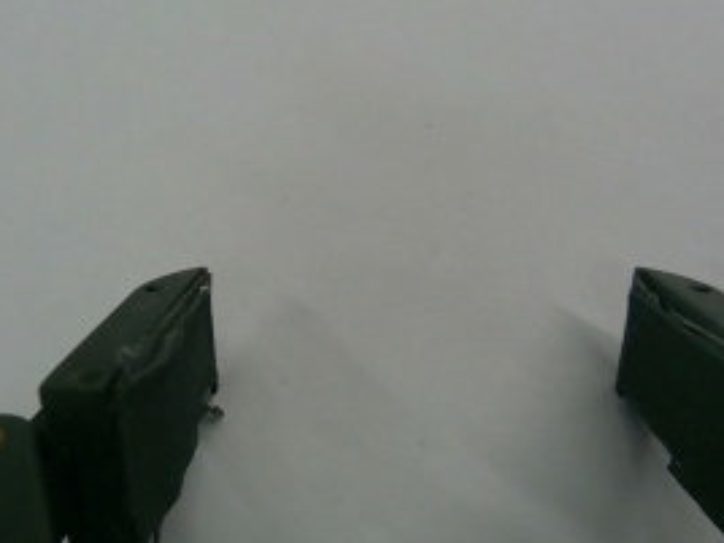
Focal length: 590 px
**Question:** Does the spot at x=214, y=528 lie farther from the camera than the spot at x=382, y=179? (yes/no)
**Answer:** no

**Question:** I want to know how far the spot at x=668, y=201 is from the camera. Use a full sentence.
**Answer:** The depth of the spot at x=668, y=201 is 13.2 centimetres.

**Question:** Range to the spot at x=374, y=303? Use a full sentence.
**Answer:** Relative to the camera, the spot at x=374, y=303 sits at a depth of 11.7 centimetres.

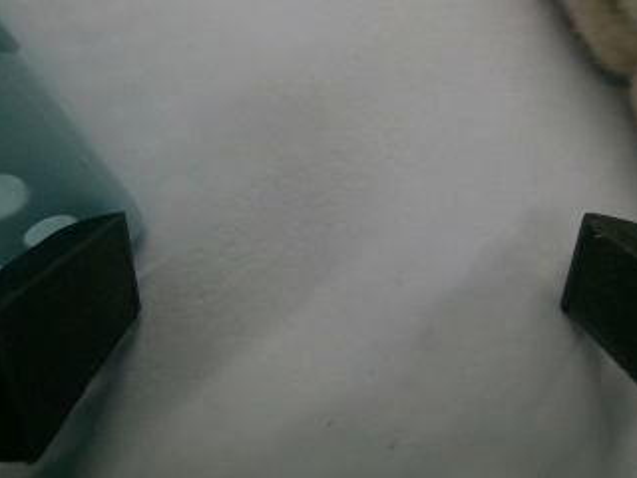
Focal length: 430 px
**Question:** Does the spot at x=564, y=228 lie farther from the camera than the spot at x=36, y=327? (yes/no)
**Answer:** yes

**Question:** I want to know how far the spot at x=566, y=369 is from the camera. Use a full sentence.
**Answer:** The depth of the spot at x=566, y=369 is 9.3 centimetres.

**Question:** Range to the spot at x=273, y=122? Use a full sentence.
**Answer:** Relative to the camera, the spot at x=273, y=122 sits at a depth of 12.0 centimetres.

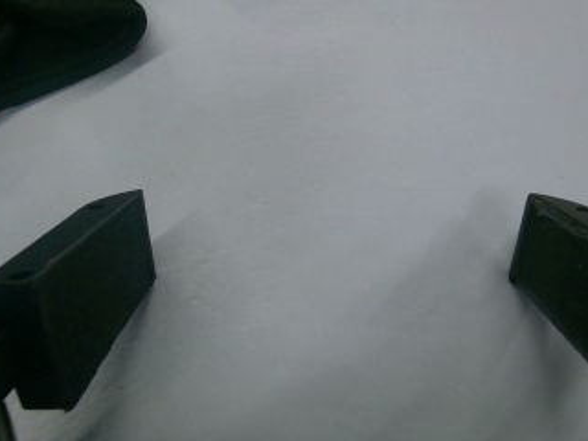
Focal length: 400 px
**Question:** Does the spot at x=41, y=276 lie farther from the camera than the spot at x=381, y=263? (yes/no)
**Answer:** no

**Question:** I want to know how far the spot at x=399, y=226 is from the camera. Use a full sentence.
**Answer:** The depth of the spot at x=399, y=226 is 10.7 centimetres.

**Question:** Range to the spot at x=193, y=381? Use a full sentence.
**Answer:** Relative to the camera, the spot at x=193, y=381 sits at a depth of 9.2 centimetres.

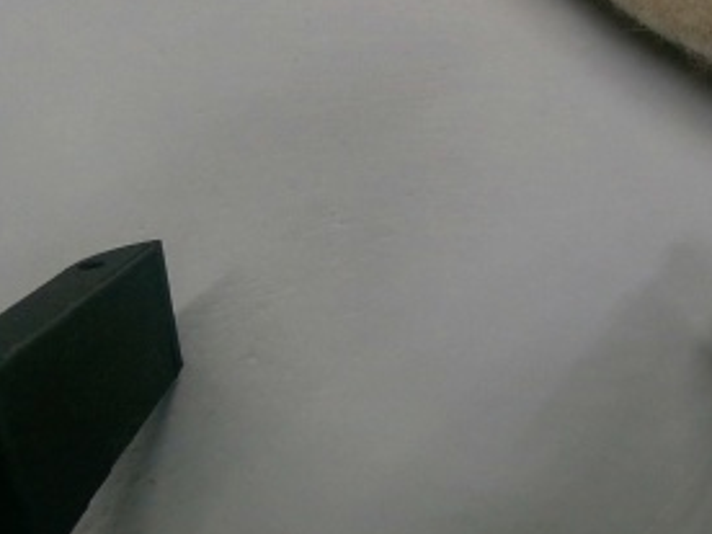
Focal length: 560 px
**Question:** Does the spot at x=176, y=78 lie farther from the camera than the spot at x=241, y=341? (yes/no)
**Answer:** yes

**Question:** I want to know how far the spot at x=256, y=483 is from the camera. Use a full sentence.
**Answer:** The depth of the spot at x=256, y=483 is 9.2 centimetres.

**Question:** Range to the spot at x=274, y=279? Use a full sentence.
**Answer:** Relative to the camera, the spot at x=274, y=279 sits at a depth of 10.7 centimetres.

